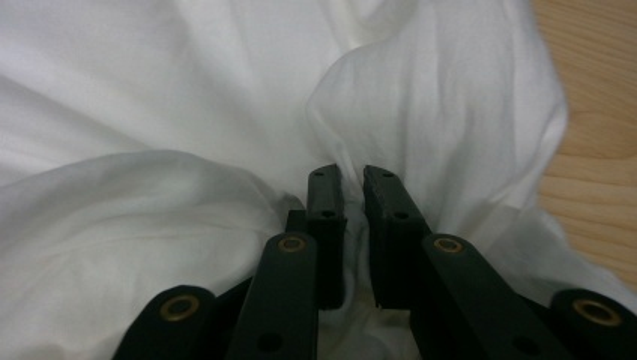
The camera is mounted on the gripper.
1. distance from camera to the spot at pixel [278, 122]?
12.8 cm
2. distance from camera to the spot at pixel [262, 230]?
10.7 cm
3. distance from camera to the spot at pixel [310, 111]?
12.4 cm
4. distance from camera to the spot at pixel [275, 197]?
11.6 cm
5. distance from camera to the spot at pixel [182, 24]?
14.0 cm
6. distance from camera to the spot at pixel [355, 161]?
11.7 cm
